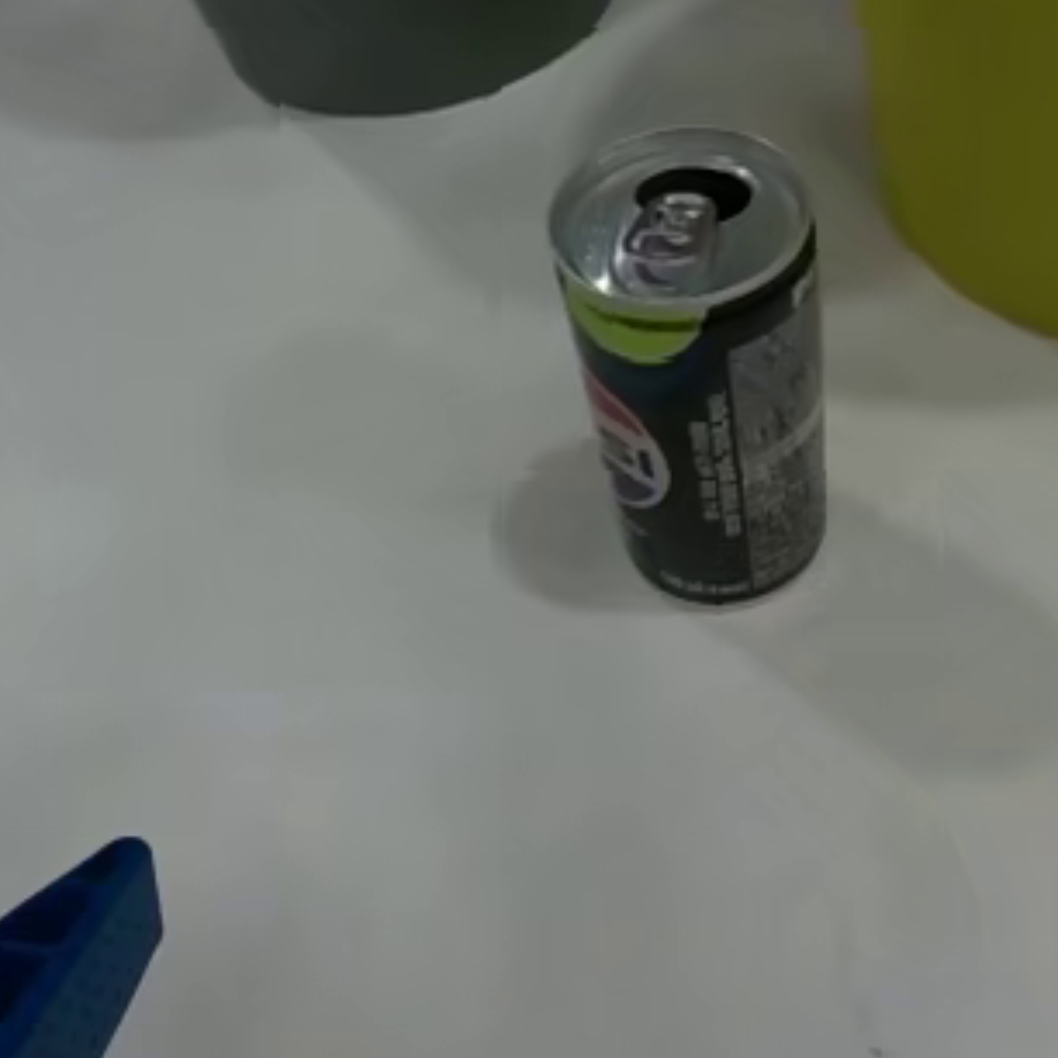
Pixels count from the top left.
Before I do anything, I need to know how wide the can is. around 5.0 centimetres
What is the length of the can at its widest or tallest, whichever is longer? around 11.0 centimetres
